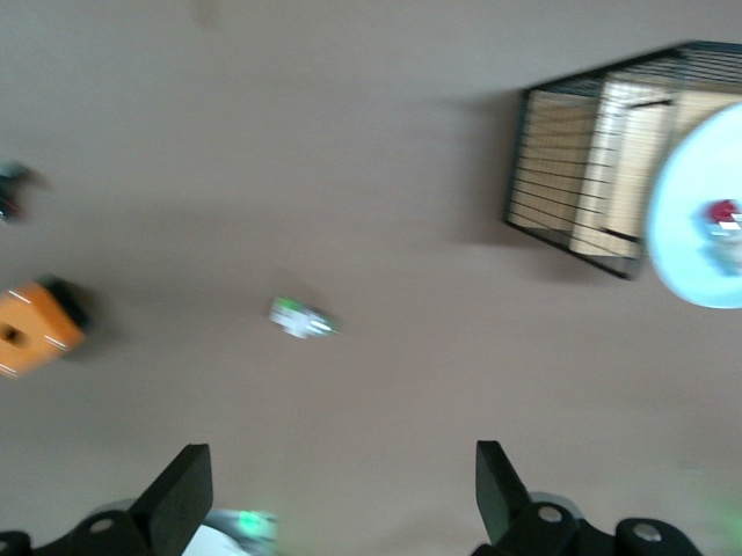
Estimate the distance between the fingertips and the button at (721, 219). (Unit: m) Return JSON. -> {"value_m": 0.408}
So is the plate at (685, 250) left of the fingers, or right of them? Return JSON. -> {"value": "right"}
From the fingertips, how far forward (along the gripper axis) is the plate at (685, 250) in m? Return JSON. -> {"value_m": 0.252}
